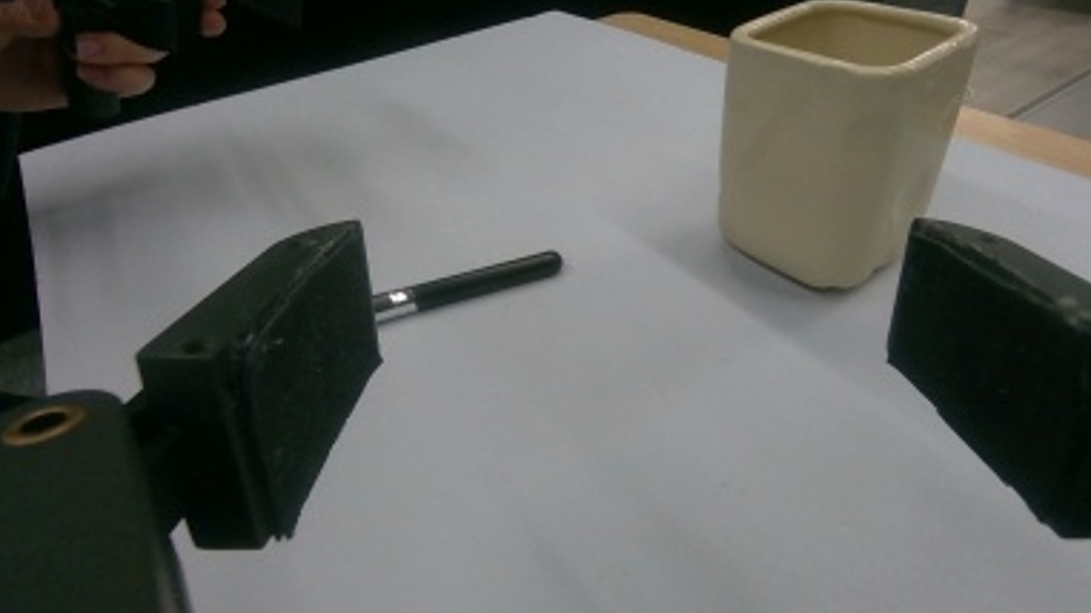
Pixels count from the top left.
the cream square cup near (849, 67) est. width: 9.5 centimeters
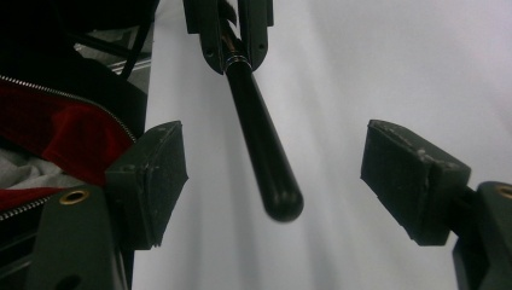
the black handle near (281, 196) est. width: 1.0 centimeters
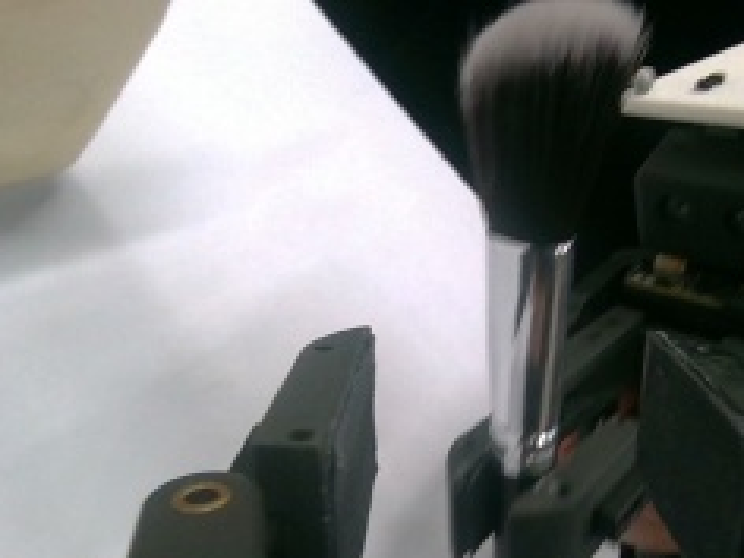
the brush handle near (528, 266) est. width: 1.3 centimeters
